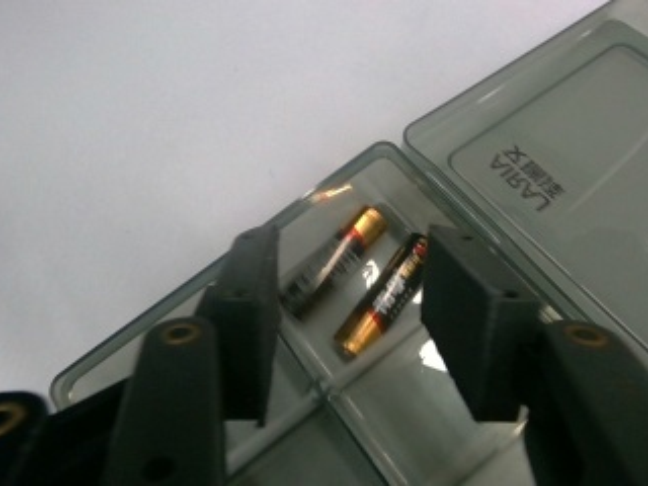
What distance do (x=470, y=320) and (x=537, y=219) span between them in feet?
0.334

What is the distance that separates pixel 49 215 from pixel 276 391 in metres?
0.130

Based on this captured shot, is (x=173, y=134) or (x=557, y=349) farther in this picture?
(x=173, y=134)

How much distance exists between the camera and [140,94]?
0.696ft

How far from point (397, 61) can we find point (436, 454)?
16.4 cm

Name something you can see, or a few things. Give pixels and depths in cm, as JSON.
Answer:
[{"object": "open lid", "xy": [612, 130], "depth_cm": 17.9}, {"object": "box", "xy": [116, 351], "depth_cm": 11.6}]

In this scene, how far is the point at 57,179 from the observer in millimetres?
200

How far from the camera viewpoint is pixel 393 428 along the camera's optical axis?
0.149 m

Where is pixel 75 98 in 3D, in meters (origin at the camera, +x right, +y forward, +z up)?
(-0.124, 0.216, 0.073)

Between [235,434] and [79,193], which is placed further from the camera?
[79,193]

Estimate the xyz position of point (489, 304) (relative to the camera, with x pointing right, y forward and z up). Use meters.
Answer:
(0.028, 0.076, -0.011)

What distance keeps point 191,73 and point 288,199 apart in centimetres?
8.7

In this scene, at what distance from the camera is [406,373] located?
0.155 m

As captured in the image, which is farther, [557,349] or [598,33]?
[598,33]

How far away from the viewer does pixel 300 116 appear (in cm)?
19.8

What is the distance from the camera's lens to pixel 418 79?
0.199 meters

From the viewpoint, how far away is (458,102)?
0.596 feet

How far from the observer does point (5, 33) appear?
0.236 metres
